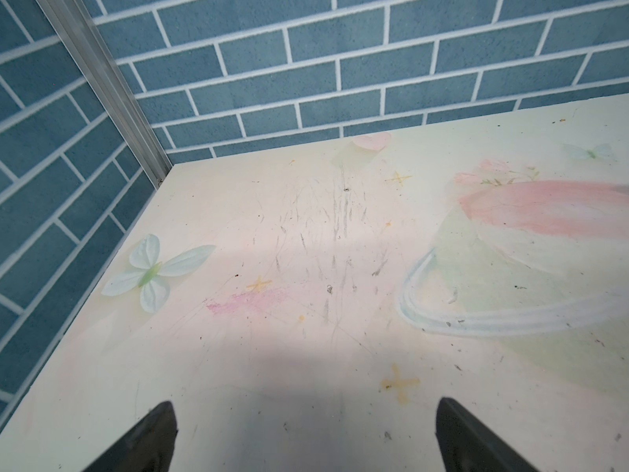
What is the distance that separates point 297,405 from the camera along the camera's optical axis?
16.3 centimetres

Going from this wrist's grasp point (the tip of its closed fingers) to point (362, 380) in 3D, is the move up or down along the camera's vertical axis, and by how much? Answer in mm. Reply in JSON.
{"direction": "down", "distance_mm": 32}

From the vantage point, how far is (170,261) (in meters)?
0.275

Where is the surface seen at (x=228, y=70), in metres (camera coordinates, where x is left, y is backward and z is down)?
(0.118, -0.372, -0.211)

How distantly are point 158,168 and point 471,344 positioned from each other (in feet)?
1.524

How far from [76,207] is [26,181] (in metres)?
0.052

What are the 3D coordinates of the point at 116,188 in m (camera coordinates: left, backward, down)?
(0.284, -0.374, -0.063)

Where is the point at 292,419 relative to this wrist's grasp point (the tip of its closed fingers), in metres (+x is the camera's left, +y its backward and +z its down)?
(0.011, -0.066, 0.051)

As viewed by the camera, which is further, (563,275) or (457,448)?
(563,275)

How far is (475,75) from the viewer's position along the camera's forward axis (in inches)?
14.55

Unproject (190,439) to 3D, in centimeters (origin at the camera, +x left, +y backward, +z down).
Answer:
(7.9, -15.8, 12.0)

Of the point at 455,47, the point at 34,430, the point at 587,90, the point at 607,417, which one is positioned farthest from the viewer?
the point at 587,90

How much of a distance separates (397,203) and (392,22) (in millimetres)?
215

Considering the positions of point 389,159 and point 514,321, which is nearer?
point 514,321

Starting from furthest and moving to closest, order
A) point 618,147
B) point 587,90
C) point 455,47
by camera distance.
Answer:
point 587,90 > point 455,47 > point 618,147

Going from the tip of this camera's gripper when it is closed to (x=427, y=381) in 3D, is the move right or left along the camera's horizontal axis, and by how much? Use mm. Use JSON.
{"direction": "right", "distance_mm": 74}

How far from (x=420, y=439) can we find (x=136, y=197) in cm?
45.1

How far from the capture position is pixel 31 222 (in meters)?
0.272

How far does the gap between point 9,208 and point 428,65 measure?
500 millimetres

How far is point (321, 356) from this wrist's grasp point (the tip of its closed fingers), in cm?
9.5

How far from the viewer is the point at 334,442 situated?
0.147m

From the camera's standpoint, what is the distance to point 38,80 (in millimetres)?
295

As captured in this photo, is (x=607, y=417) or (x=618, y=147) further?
(x=618, y=147)

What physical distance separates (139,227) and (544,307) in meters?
0.412

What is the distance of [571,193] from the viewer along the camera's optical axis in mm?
258

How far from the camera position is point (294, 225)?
28.4cm

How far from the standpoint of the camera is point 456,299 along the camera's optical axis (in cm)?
20.0
